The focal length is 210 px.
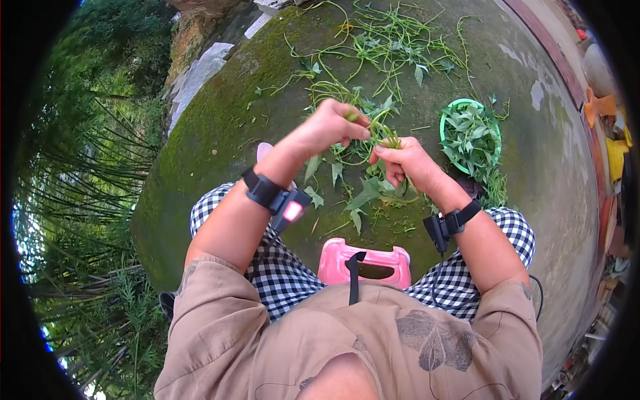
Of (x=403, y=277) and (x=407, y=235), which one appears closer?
(x=403, y=277)

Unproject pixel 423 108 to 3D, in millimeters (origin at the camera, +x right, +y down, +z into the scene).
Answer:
(379, -367, 689)

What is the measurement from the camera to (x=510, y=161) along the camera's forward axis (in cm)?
65.4

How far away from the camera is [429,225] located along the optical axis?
1.117 ft

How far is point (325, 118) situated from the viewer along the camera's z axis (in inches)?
10.80

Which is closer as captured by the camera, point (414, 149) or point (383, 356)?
point (383, 356)

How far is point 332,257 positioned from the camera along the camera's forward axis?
26.39 inches

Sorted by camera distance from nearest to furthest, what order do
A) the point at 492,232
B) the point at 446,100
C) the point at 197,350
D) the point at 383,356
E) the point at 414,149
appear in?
the point at 197,350, the point at 383,356, the point at 492,232, the point at 414,149, the point at 446,100

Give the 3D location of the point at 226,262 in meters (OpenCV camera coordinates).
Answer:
(-0.145, 0.087, 0.260)

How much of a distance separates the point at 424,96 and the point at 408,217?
1.623 feet

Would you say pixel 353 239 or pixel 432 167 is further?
pixel 353 239

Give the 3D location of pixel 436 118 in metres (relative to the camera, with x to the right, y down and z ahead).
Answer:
(0.435, -0.334, 0.691)

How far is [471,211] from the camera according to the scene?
27.0cm

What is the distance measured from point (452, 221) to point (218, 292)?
0.35m

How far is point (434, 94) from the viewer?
67.6 centimetres

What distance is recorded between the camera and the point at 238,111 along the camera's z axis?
0.80m

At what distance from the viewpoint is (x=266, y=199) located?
28.0 centimetres

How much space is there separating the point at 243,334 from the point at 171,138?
121.5cm

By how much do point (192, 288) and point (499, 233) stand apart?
43.9 centimetres

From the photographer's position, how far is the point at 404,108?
0.70m

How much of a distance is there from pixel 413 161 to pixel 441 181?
2.18 inches

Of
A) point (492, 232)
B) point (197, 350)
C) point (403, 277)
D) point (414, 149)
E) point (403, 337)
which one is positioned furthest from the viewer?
point (403, 277)

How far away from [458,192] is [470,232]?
6.6 cm
